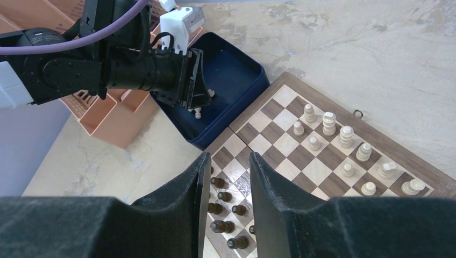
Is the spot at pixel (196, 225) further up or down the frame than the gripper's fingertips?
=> down
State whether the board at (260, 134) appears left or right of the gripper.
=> right
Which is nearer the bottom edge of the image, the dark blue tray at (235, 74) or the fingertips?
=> the fingertips
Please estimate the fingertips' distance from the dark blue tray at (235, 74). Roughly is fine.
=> 36 centimetres
